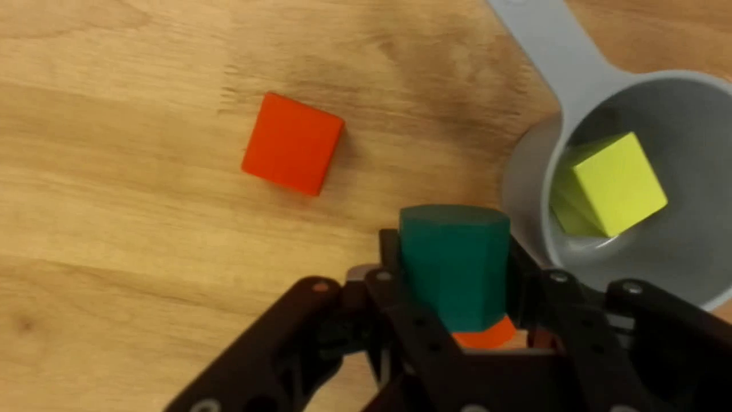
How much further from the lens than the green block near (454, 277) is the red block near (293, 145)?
2.8 cm
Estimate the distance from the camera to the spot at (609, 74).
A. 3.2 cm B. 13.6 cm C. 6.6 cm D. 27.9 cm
B.
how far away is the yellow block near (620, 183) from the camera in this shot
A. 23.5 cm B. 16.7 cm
B.
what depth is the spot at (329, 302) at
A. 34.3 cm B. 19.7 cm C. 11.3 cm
C.
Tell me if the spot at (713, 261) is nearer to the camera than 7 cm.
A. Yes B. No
B.
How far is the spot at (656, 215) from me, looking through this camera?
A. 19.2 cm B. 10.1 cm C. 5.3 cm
A.
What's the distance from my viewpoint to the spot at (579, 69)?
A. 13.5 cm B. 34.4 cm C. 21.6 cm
A.
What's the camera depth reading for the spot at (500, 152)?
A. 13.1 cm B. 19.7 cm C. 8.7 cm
B.
